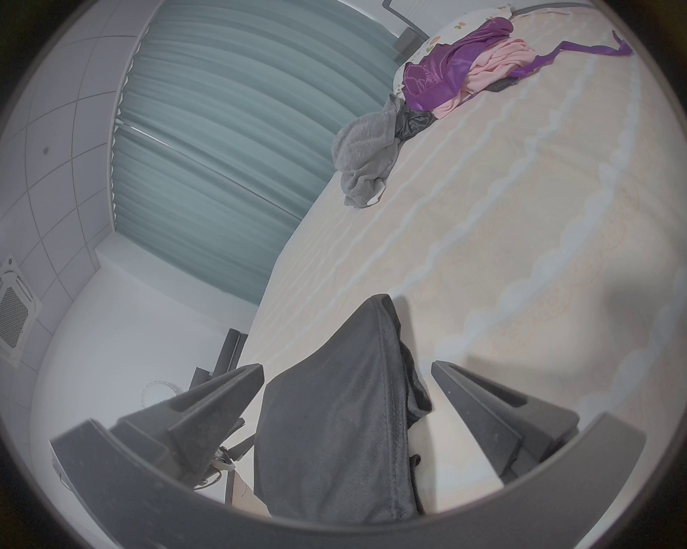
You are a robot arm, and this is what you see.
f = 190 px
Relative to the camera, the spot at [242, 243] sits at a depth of 1.88 m.
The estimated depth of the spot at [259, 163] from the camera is 1.33 m.
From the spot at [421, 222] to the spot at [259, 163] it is 1.63 m.
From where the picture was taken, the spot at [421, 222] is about 0.19 m away.
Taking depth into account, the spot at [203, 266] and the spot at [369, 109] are 2.53 m apart.
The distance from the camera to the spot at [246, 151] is 1.25 m.
